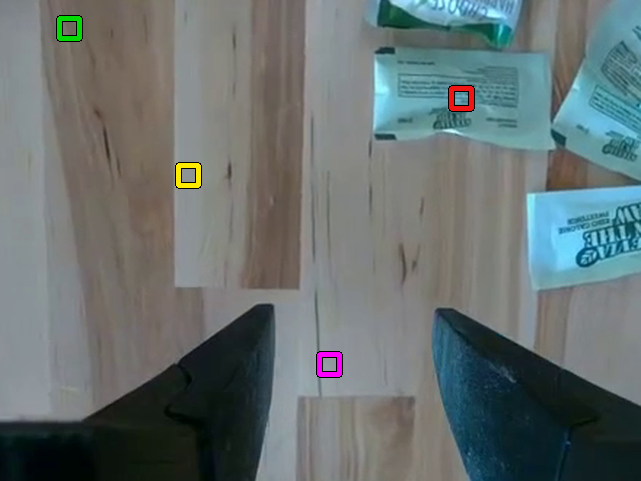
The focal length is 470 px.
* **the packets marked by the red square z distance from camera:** 16.5cm.
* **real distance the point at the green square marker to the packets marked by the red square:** 13.6cm.
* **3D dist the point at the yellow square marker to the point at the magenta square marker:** 8.4cm.
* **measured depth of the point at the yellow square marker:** 16.4cm.
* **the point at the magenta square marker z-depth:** 17.2cm.
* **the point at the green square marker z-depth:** 15.9cm.
